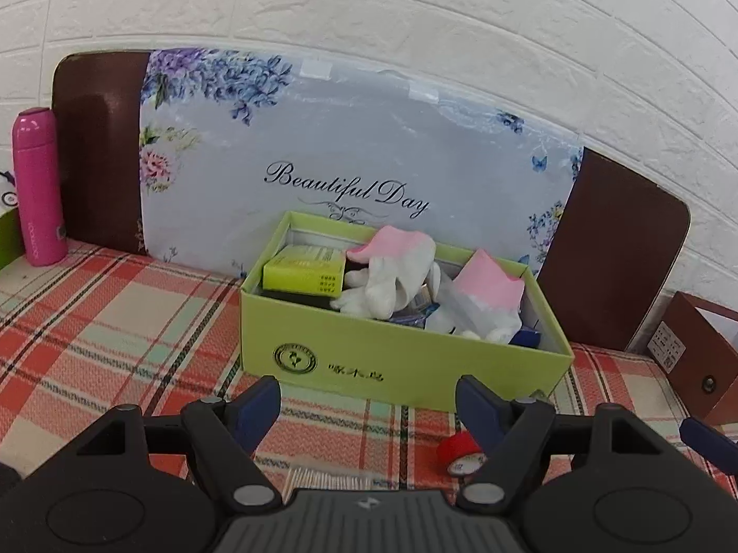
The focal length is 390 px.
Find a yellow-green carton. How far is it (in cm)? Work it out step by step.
Position in the image: (304, 271)
Opposite edges: (265, 265), (343, 274)
Apparent span = sqrt((343 - 265)^2 + (274 - 265)^2) = 79 px
Physical span ≈ 6.4 cm
Depth = focal length * physical span / apparent span = 390 * 6.4 / 79 = 31.6 cm
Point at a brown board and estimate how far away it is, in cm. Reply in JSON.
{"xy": [98, 153], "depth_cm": 36.9}
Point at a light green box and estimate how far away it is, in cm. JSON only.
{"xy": [389, 352], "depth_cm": 29.2}
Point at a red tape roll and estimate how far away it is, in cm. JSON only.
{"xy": [460, 451], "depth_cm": 25.8}
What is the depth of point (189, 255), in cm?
43.7
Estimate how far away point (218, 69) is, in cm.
32.5
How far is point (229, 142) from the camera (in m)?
0.363
